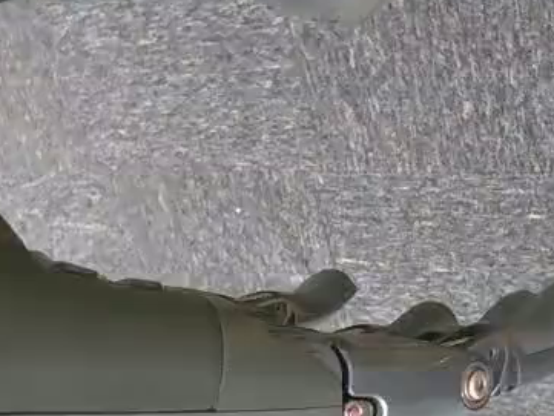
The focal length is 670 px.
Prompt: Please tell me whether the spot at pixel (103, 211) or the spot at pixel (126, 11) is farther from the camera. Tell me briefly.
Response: The spot at pixel (103, 211), I'd say.

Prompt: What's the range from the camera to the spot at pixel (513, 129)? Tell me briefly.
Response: 70 cm or so.

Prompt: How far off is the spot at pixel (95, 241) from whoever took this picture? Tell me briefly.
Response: Approximately 141 cm.

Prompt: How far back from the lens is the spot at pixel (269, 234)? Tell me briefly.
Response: About 105 cm.

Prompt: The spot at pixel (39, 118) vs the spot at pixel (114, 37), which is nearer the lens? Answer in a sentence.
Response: Pretty sure it's the spot at pixel (114, 37).

